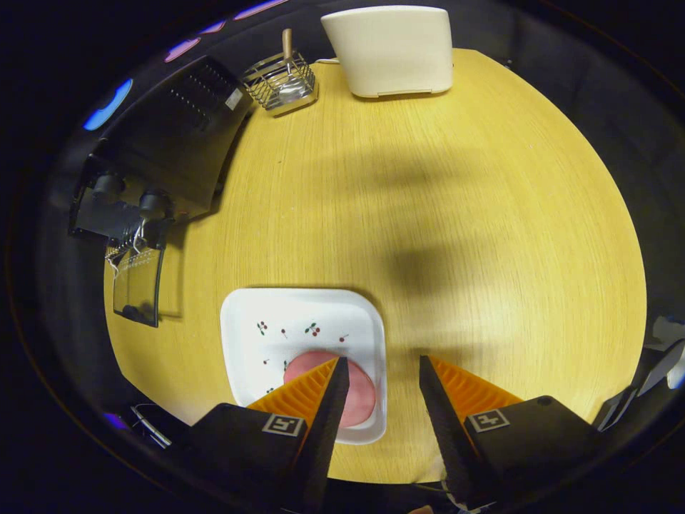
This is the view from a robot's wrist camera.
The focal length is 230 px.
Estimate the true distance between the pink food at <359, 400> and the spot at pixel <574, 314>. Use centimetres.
19.4
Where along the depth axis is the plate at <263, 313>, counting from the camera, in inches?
7.9
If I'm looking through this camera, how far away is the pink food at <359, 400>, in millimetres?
154
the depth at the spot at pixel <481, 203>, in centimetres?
15.3
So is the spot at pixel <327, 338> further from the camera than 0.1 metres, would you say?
yes
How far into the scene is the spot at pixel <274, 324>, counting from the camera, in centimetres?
19.5
